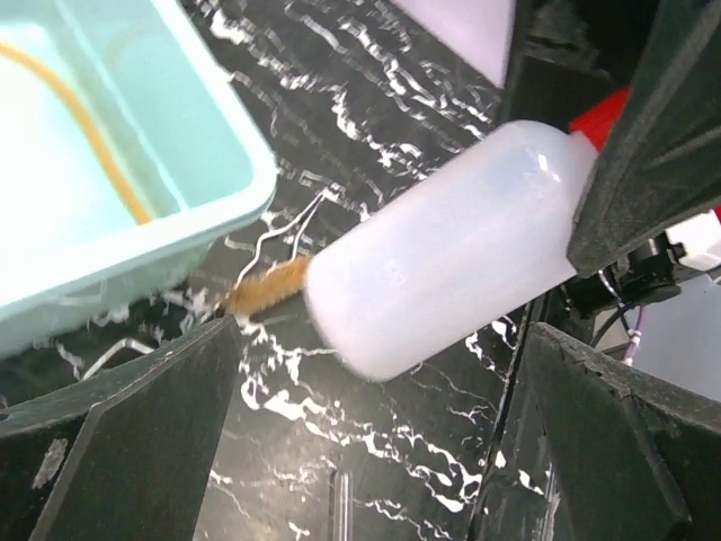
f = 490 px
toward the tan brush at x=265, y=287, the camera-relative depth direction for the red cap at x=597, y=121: farther
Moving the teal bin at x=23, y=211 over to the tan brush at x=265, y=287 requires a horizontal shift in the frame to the right.
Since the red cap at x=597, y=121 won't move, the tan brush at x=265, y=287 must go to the right in the image to meet it.
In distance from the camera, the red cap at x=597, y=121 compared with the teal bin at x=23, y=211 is closer.
